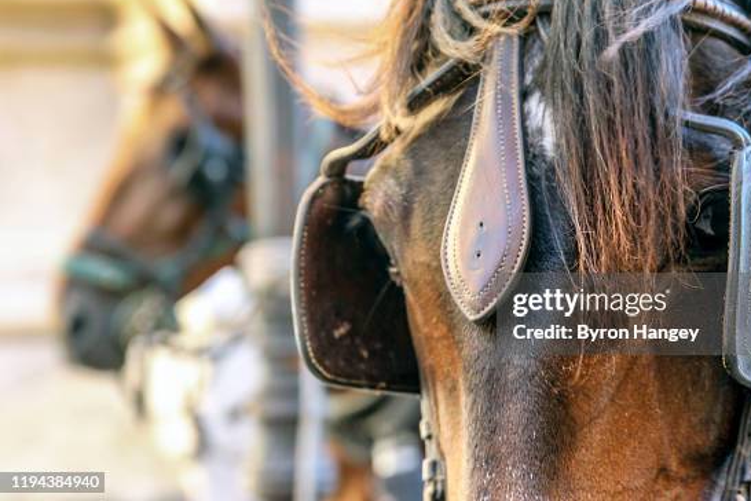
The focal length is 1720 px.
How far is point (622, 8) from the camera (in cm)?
110.1
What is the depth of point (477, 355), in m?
1.074
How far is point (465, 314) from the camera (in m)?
1.076
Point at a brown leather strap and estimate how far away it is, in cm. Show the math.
Position in the image: (488, 192)
Edges: (475, 318), (508, 35)
Apparent size = sqrt((508 - 475)**2 + (318 - 35)**2) = 285 px
Physical size ~ 17.9 cm
Depth = focal length * physical size / apparent size = 1720 * 17.9 / 285 = 108.0 cm
